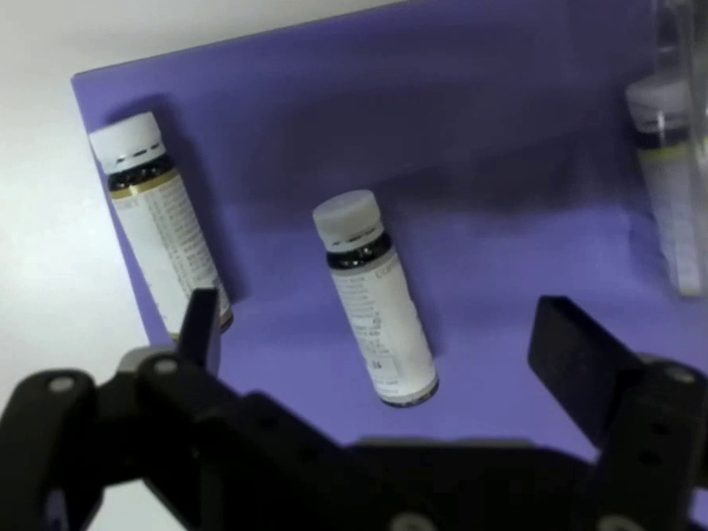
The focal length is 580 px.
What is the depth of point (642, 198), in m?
0.207
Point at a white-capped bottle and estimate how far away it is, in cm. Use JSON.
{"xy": [380, 300], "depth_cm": 19.7}
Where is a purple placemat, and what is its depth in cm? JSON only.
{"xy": [298, 108], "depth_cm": 19.8}
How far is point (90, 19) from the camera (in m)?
0.189
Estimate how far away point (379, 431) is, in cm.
24.0
